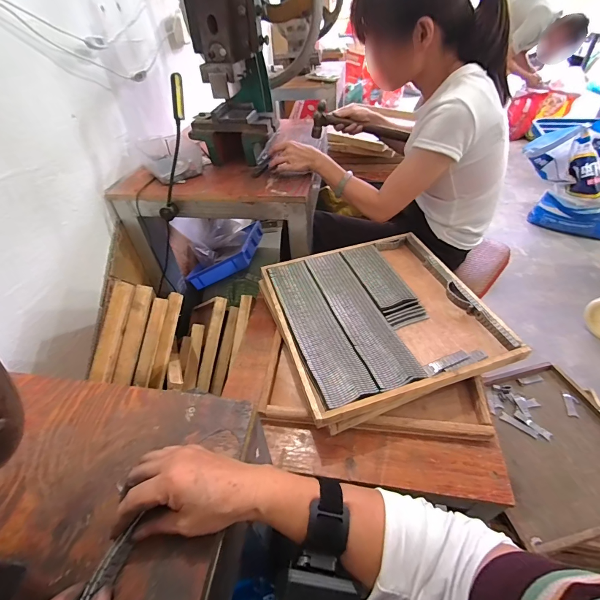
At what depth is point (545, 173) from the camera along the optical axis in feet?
6.039

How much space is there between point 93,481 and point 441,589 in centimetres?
33.0

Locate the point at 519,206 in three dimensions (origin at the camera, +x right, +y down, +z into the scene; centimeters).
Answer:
(145.2, -61.8, 218.7)

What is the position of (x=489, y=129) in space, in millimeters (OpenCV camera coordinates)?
(383, -346, 670)

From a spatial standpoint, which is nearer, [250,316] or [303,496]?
[303,496]

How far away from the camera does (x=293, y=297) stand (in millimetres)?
701

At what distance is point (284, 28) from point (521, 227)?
1708 millimetres

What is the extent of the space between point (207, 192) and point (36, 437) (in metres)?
0.590

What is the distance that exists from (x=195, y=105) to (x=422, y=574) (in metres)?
1.329

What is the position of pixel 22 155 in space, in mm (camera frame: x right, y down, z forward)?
(-521, -270, 620)

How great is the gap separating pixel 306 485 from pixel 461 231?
75.4 cm

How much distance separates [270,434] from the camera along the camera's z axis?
23.10 inches

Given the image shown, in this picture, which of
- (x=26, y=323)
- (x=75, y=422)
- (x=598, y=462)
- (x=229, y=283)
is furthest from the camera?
(x=229, y=283)

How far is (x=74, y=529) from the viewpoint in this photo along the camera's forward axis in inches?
11.95

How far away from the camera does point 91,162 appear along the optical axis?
773mm

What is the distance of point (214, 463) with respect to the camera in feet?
0.980

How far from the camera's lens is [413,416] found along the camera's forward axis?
0.587 meters

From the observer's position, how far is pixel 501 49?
639 mm

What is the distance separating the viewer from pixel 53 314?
70.0cm

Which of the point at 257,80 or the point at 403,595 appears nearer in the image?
the point at 403,595

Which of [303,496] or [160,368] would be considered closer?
[303,496]

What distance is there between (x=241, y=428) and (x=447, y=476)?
0.364 metres

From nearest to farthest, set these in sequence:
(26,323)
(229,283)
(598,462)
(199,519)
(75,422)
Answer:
(199,519) → (75,422) → (26,323) → (598,462) → (229,283)
